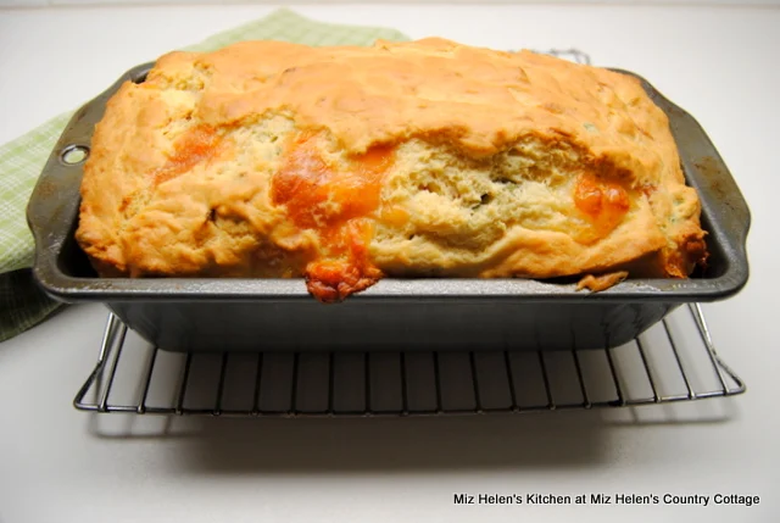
For the baked bread versus the metal loaf pan at (388,299), the larger object is the metal loaf pan.
The baked bread appears at a camera distance of 33 cm.
